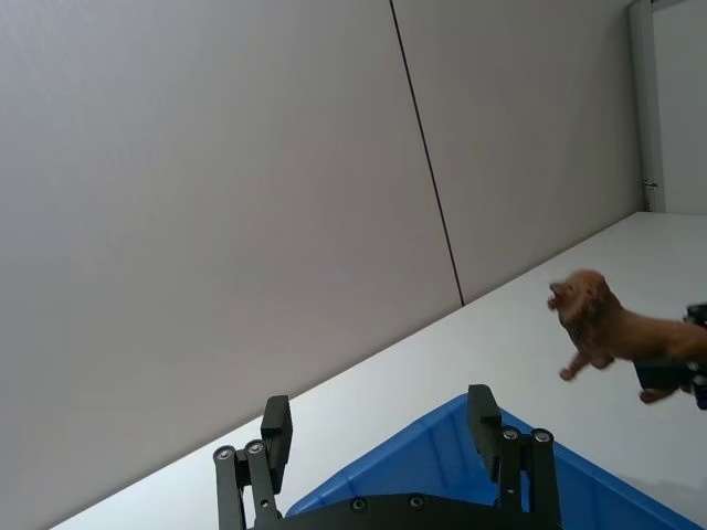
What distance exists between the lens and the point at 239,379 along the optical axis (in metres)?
0.53

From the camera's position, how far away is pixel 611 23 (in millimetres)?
706

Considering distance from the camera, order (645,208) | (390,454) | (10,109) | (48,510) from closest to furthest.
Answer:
(390,454), (10,109), (48,510), (645,208)

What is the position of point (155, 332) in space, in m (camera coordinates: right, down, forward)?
(-0.220, 0.082, 0.476)

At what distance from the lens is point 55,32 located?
39.8cm

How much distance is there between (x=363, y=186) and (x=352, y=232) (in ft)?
0.20

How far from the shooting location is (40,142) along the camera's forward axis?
0.41m

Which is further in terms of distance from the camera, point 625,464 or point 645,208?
point 645,208

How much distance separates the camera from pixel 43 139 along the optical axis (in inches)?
15.97

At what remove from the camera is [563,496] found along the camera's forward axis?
0.955 feet

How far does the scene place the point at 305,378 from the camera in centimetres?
56.9

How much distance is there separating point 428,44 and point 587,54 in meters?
0.31

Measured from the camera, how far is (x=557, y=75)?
67.5cm

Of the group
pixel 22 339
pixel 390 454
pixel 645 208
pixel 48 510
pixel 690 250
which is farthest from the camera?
pixel 645 208

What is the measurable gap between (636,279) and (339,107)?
0.46 meters

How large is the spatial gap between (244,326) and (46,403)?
210 mm

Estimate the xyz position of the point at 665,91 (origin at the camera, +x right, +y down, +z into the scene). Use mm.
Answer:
(508, -275, 706)

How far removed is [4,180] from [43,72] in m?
0.11

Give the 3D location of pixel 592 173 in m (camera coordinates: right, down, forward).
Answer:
(0.410, -0.146, 0.747)

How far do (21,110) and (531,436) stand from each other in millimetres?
484

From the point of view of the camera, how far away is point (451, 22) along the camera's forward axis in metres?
0.58

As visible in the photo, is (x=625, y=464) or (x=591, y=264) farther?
(x=591, y=264)

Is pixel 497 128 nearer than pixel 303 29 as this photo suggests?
No
